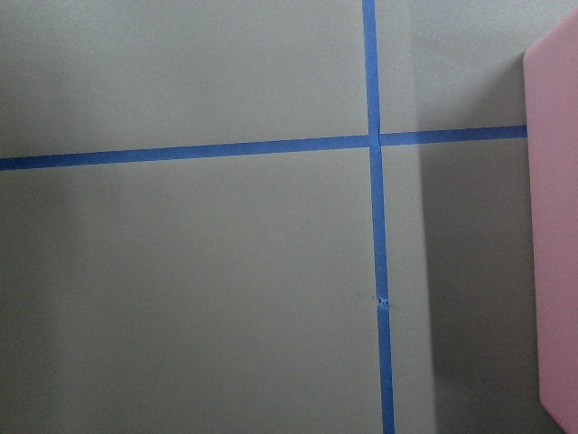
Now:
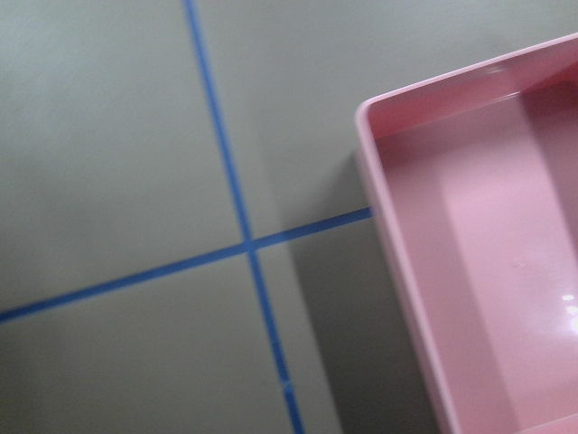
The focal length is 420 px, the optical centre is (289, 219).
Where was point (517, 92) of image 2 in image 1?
out of view
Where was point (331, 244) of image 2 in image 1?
[470, 158]
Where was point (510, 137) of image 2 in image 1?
out of view
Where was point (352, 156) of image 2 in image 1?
[520, 62]
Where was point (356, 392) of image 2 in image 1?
[457, 327]
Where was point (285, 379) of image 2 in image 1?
[382, 296]
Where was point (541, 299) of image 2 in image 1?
out of view
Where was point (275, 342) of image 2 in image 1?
[379, 254]
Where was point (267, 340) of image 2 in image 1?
[372, 250]
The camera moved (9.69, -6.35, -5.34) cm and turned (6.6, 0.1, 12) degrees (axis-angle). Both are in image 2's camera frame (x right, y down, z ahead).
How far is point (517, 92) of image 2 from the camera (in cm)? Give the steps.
Same point in image 1: out of view, so can't triangulate
Depth ≈ 40.0 cm
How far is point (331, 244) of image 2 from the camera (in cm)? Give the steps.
Same point in image 1: (470, 158)
Lens distortion: small
With the camera's turn undone = (470, 158) rotated by (-6.6, -0.1, -12) degrees = (455, 171)
Shift in x = 455 - 331 = 124 px
Pixels from centre = 455 - 289 = 166 px
Depth = (focal length * move right - pixels from centre * move ahead) / shift = (420 * 9.69 - 166 * (-5.34)) / 124 = (4069.8 - (-886.44)) / 124 = 4956.24 / 124 = 40.0 cm
